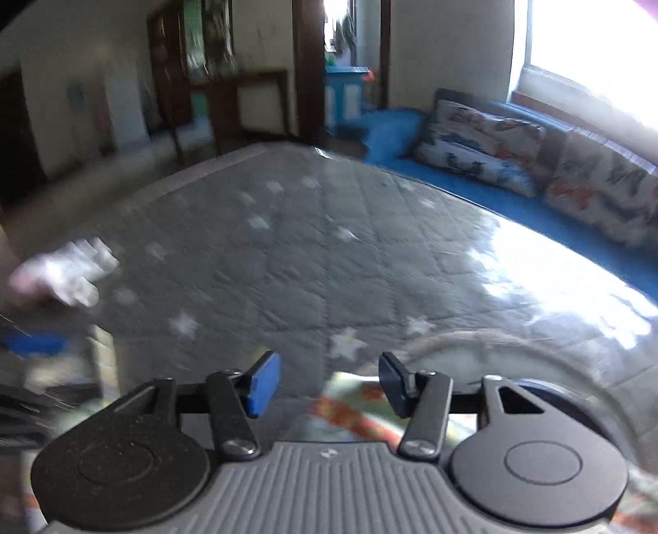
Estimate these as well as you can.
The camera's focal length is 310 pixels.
foreground pick, the point at 467,298 vs the butterfly-print sofa cushions located at 481,143	The point at 467,298
the grey star-quilted mattress located at 329,255 depth estimate	29.2 cm
the point at 477,174 depth estimate	123.6 cm
closer to viewer the point at 278,62 vs the point at 534,398	The point at 534,398
the point at 247,85 camera range	232.8 cm
true distance the butterfly-print sofa cushions located at 481,143 to the grey star-quilted mattress located at 329,255	143.5 cm
the point at 413,189 distance from lens	40.4 cm
